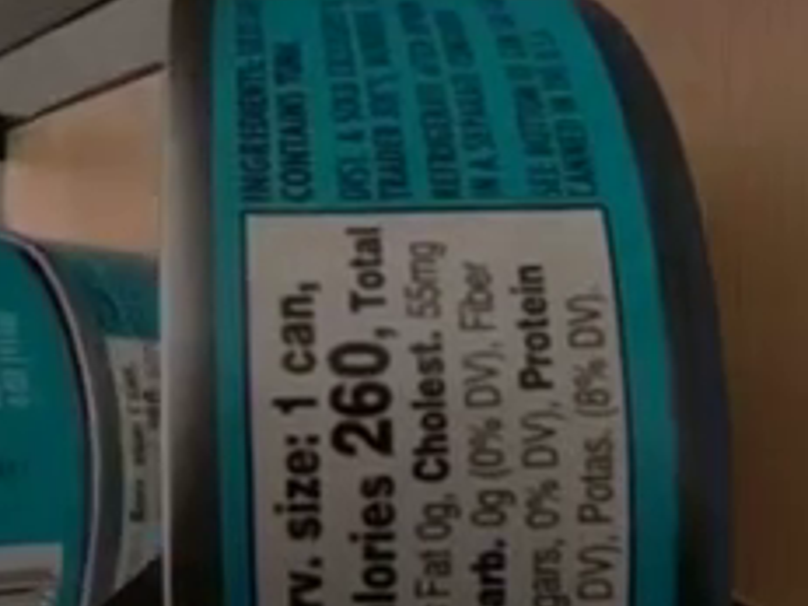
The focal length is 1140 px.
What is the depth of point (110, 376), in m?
0.153
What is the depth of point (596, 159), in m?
0.074
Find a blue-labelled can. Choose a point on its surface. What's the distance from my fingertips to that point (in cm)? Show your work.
Where the fingertips would meet: pixel (426, 586), depth ≈ 11.0 cm
Blue-labelled can: pixel (442, 401), depth ≈ 6.8 cm
Ahead = object depth - fingertip depth = 6.8 - 11.0 = -4.2 cm
Right of the fingertips ≈ -0.3 cm
Down from the fingertips ≈ -1.8 cm
Straight-line distance = sqrt(ahead^2 + right^2 + down^2) = sqrt((-4.2)^2 + (-0.3)^2 + (-1.8)^2) = 4.6 cm
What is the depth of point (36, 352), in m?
0.147
